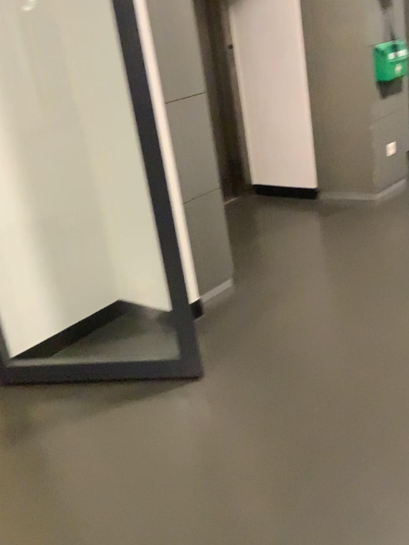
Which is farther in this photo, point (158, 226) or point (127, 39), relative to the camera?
point (158, 226)

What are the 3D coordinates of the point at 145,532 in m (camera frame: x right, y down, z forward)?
(-0.18, 0.79, 2.06)

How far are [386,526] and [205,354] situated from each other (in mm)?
1299

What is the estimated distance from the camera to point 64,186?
331 centimetres

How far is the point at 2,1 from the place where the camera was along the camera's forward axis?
292 centimetres

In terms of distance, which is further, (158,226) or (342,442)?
(158,226)

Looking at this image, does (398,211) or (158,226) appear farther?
(398,211)

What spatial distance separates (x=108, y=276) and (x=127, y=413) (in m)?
1.01

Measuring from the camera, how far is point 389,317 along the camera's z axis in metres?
3.08

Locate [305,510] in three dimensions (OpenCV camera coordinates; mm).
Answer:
(305, 721, 2028)

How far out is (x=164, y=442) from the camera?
2489mm

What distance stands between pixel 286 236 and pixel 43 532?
8.84 ft

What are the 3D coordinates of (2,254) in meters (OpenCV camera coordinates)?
(-0.92, -0.08, 3.07)

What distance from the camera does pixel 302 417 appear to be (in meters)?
2.48

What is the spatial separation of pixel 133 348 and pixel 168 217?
80 centimetres

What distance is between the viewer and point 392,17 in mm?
4527

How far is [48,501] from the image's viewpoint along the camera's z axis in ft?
7.50

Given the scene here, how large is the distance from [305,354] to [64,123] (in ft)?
5.22

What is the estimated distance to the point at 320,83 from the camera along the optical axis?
482 cm

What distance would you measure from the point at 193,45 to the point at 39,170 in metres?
1.00

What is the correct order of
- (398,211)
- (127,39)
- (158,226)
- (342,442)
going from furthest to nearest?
1. (398,211)
2. (158,226)
3. (127,39)
4. (342,442)

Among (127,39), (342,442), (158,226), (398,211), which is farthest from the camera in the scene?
(398,211)

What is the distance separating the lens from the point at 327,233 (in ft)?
14.2
